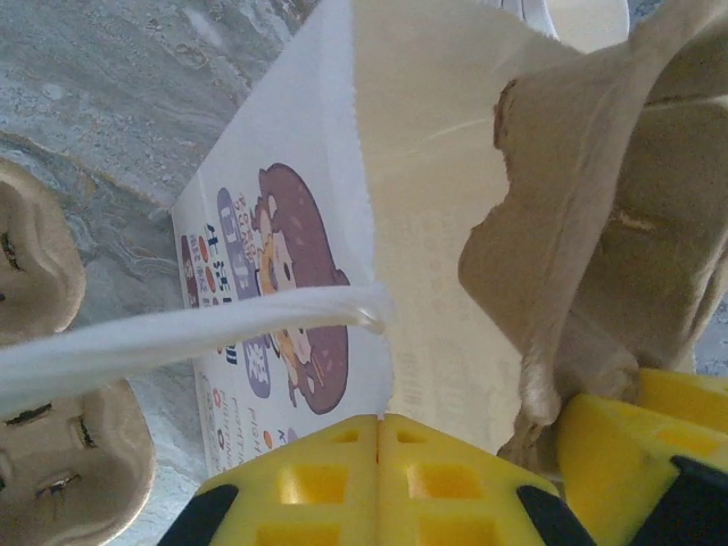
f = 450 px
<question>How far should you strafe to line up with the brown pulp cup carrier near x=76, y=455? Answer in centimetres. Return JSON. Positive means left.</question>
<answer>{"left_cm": 17.5}</answer>
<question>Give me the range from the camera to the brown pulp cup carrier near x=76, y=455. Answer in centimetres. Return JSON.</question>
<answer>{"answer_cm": 26.0}</answer>
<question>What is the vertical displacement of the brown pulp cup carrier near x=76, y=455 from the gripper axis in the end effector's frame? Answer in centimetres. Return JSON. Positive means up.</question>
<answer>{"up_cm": -13.7}</answer>
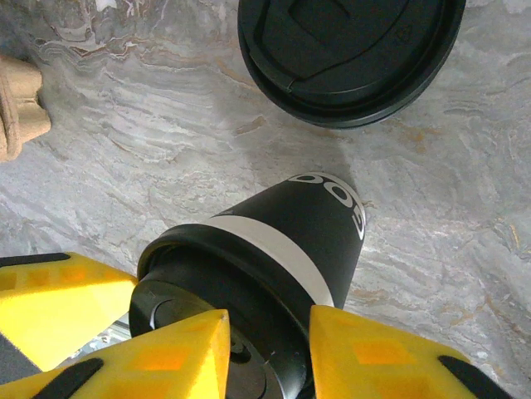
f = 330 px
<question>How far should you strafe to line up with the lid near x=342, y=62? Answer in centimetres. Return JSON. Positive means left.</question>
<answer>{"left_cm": -2.7}</answer>
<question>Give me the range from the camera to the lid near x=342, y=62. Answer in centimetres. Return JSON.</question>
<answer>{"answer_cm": 11.7}</answer>
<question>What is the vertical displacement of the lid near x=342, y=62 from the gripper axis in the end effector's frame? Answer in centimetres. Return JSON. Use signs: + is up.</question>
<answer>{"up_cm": 6.7}</answer>
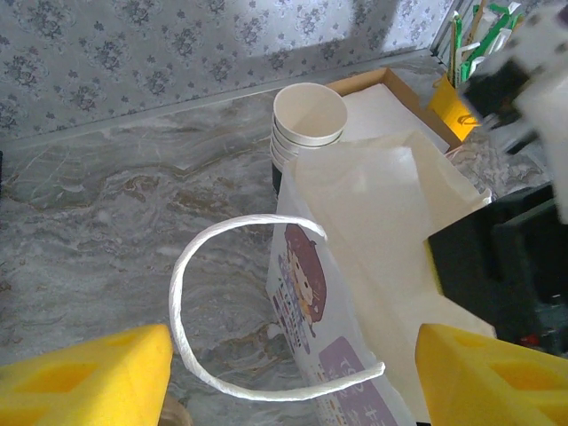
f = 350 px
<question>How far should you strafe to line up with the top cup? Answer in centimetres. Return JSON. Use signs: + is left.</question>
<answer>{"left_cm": -2.2}</answer>
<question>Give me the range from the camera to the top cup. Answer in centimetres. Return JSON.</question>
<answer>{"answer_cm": 42.9}</answer>
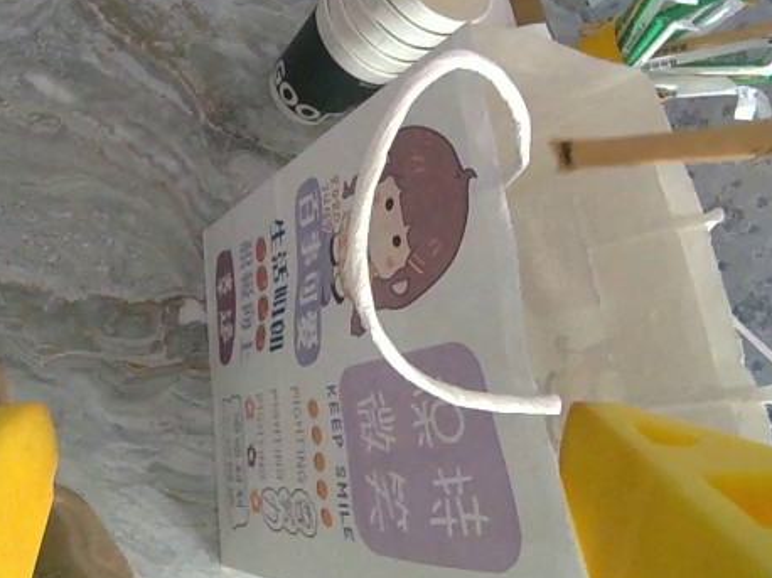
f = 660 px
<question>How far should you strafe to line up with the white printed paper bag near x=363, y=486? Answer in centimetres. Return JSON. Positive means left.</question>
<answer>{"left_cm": -2.4}</answer>
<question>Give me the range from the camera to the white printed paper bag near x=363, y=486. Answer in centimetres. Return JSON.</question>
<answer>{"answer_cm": 26.6}</answer>
